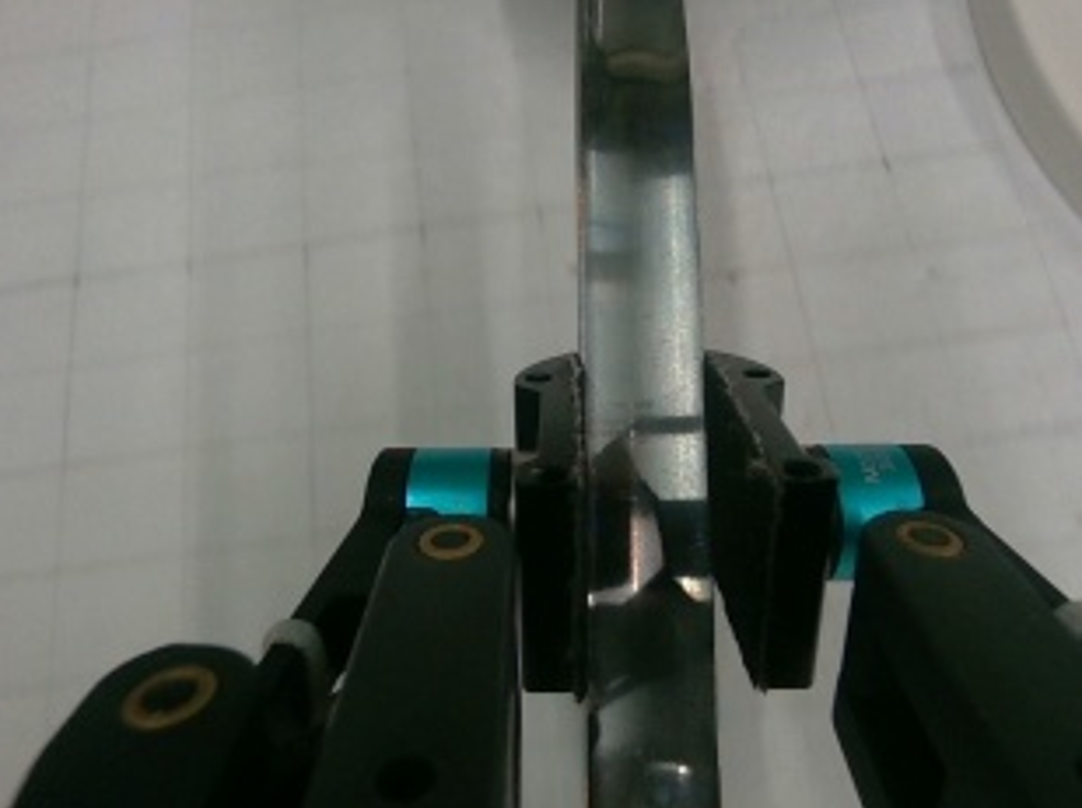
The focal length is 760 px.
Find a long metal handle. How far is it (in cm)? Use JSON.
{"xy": [653, 722], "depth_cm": 7.6}
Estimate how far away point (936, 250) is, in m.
0.147
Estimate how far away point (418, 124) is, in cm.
16.3
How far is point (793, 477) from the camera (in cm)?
7.1
